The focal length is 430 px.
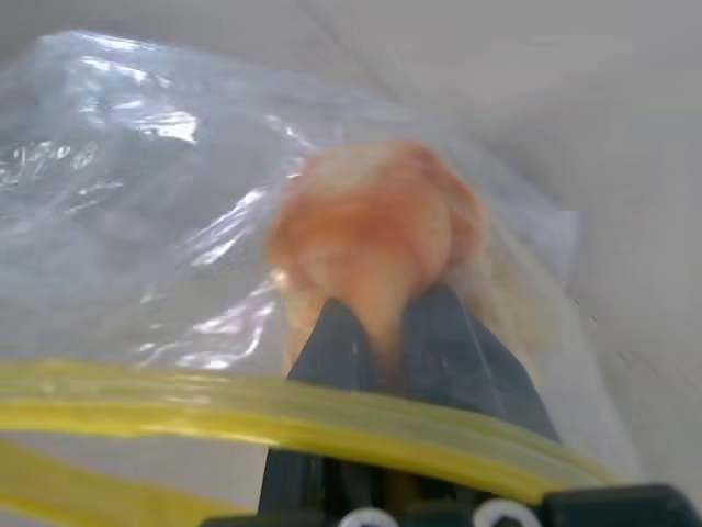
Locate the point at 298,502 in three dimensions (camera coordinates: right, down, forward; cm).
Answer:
(-0.7, 3.6, 6.5)

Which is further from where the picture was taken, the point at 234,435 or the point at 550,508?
the point at 234,435

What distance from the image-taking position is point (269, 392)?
86 mm

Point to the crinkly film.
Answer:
[131,187]

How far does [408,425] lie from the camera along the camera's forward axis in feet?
0.254

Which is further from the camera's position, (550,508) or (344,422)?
(344,422)

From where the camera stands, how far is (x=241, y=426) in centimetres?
8.2

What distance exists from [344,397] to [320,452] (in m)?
0.012

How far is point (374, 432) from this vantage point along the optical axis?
0.077m

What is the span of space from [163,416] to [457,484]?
61mm

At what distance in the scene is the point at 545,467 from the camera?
0.072 meters

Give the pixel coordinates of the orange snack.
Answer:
(373, 230)

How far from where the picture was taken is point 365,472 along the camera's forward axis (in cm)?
7.3

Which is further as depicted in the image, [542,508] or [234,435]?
[234,435]

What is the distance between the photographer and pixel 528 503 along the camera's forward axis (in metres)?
0.065

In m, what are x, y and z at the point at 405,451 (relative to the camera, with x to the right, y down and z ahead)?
(0.011, 0.033, 0.074)

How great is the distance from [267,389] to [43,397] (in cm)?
8.3

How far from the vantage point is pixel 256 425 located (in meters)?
0.081

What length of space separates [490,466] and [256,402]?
0.146ft
